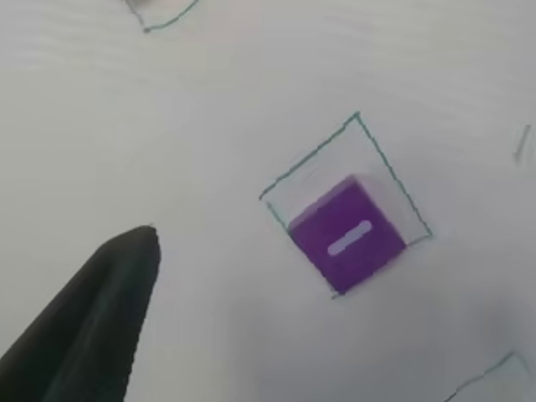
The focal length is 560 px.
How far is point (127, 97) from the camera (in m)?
0.194
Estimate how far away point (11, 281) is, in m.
0.216
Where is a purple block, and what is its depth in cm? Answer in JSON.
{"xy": [346, 236], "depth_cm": 19.5}
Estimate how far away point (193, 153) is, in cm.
20.0
